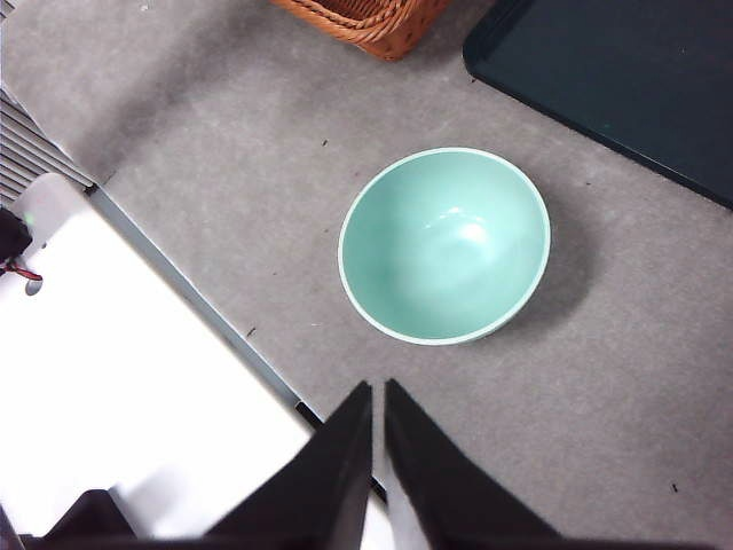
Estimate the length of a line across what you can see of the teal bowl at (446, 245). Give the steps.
Actual span ≈ 11.4 cm
Edges: (338, 246), (550, 246)
Span in the image = 550 − 338 = 212 px
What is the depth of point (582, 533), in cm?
27.0
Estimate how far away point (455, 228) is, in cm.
33.7
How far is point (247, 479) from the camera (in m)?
0.335
